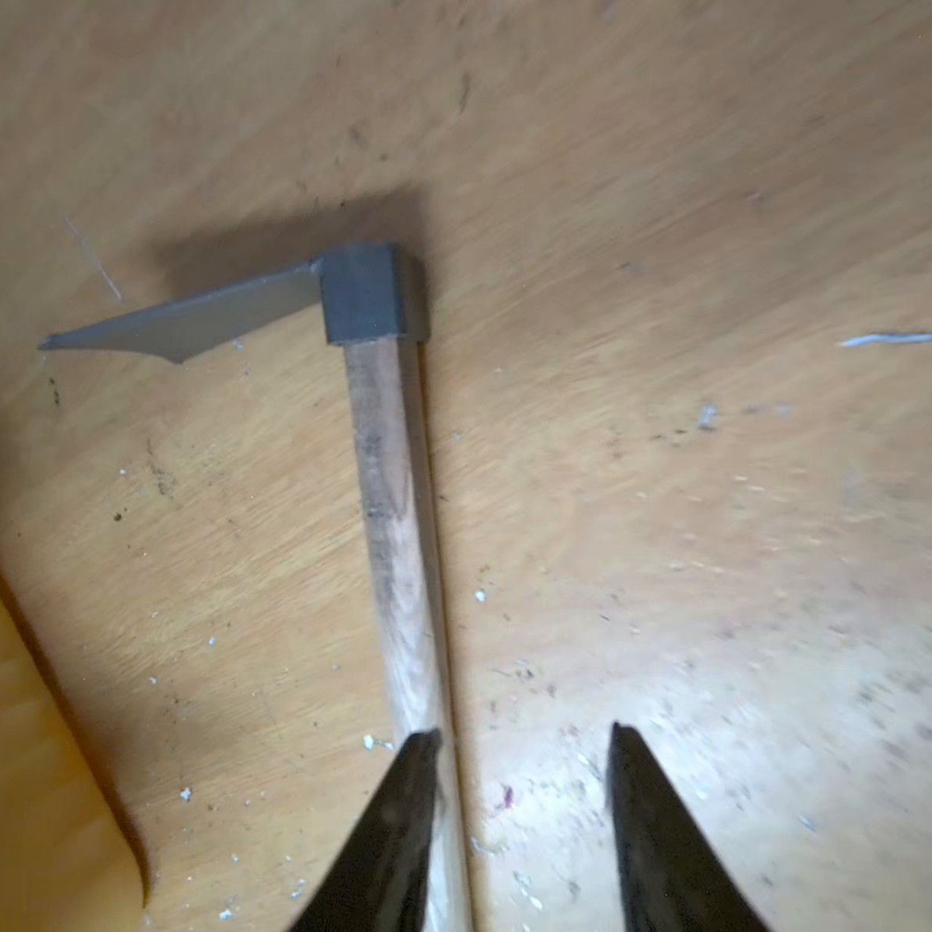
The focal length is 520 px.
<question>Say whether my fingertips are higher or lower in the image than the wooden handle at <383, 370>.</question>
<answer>lower</answer>
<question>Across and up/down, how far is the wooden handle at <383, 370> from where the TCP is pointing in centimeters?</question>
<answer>left 4.6 centimeters, then up 3.2 centimeters</answer>
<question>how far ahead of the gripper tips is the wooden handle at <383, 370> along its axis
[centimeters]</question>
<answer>11.6 centimeters</answer>
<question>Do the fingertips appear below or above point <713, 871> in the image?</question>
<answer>above</answer>
